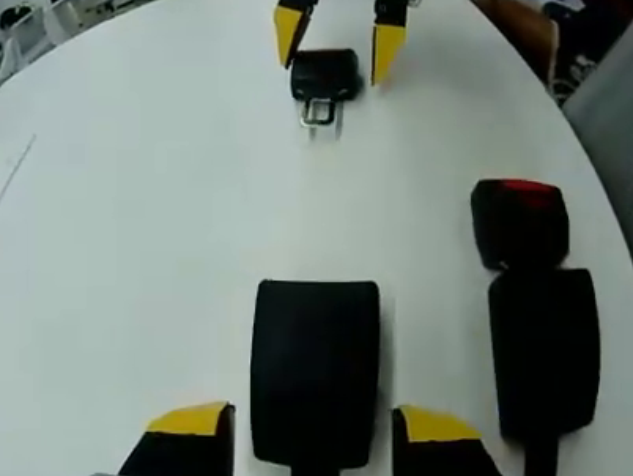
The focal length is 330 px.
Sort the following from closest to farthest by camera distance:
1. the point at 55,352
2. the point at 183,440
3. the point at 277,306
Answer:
the point at 183,440 → the point at 277,306 → the point at 55,352

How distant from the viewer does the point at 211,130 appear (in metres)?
0.234

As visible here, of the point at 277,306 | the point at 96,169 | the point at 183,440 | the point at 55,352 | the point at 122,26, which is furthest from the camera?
the point at 122,26

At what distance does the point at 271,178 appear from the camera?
203mm

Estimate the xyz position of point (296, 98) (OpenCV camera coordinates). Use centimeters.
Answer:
(-1.4, -10.4, 23.5)

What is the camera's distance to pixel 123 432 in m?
0.133

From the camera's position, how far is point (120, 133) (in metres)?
0.250

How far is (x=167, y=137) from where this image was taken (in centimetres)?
23.7

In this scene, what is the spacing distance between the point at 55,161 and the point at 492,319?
370mm

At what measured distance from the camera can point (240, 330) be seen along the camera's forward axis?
0.158 metres

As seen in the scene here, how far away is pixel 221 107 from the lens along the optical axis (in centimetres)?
24.7

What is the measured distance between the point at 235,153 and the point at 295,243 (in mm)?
84

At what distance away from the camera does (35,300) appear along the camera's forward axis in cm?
17.5

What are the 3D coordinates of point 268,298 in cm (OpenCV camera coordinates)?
(-2.0, 2.5, 13.4)

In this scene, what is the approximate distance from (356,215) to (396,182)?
0.112ft

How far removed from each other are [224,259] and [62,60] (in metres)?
0.586

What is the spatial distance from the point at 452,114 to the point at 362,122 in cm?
7.0

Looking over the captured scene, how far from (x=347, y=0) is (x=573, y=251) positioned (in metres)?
0.381

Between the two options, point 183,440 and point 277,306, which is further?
point 277,306

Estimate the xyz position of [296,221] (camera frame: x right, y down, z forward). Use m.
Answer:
(-0.011, -0.009, 0.187)

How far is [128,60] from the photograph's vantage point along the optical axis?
1.094 feet

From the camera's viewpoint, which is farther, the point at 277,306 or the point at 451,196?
the point at 451,196

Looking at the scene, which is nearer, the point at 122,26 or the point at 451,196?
the point at 451,196
